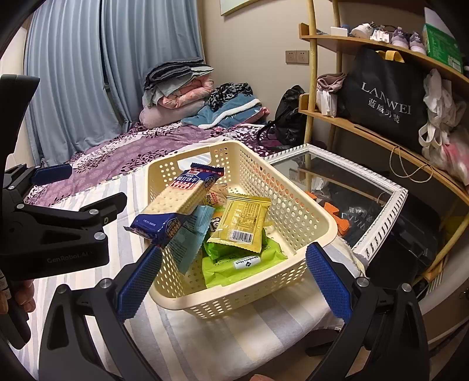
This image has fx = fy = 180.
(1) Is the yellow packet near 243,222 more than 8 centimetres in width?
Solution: nope
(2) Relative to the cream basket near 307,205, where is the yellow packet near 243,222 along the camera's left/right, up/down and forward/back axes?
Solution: 7.9 centimetres to the left; 1.6 centimetres down; 1.7 centimetres back
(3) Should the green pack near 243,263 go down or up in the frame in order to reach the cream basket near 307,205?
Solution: up
